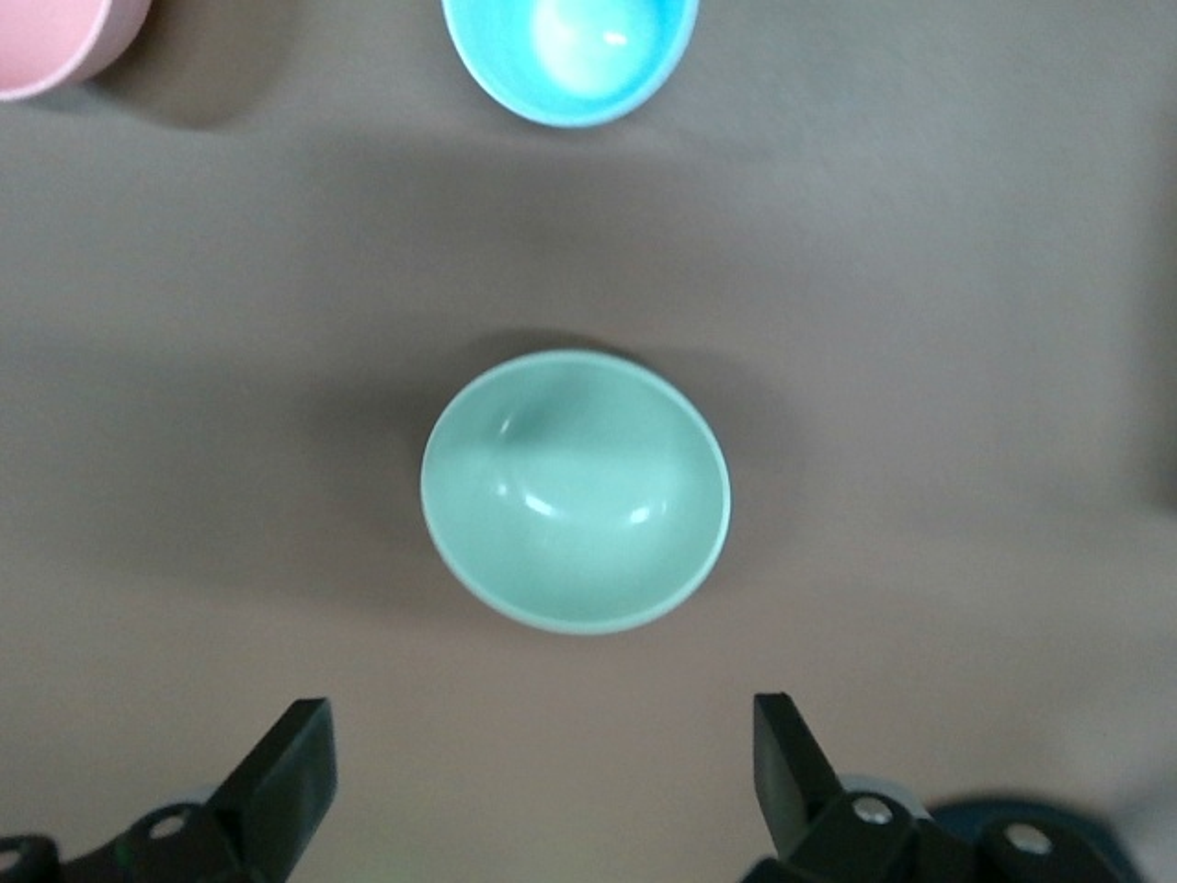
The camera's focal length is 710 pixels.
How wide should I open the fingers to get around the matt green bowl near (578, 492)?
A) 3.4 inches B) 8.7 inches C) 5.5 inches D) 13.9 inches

C

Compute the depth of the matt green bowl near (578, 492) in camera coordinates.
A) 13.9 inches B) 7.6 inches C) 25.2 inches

A

